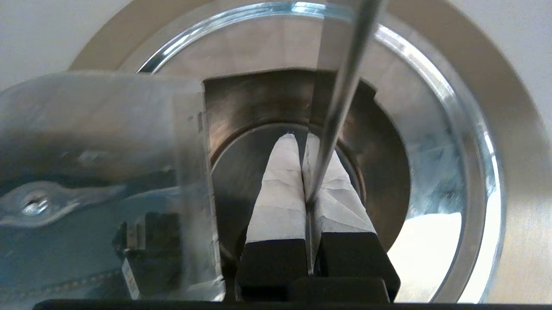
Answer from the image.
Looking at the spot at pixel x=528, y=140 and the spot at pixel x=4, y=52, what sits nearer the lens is the spot at pixel x=528, y=140.
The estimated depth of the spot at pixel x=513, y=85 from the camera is 0.157 meters.
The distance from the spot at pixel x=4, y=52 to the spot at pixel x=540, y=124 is 0.329 meters.
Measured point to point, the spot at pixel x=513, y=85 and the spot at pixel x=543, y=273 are 0.101 meters apart.
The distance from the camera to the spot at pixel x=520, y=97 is 0.155 meters.
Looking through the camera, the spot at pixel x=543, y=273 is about 0.137 meters away.
